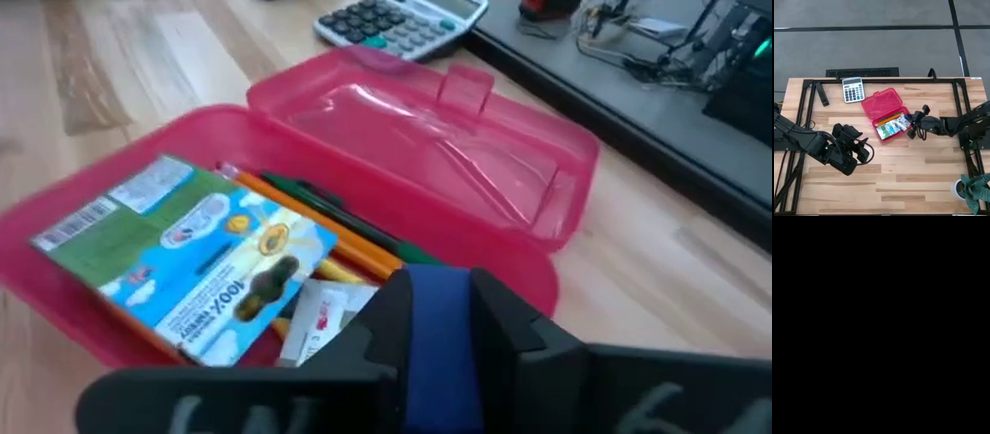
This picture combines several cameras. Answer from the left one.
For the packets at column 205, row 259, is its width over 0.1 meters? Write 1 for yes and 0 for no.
0
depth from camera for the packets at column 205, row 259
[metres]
0.157
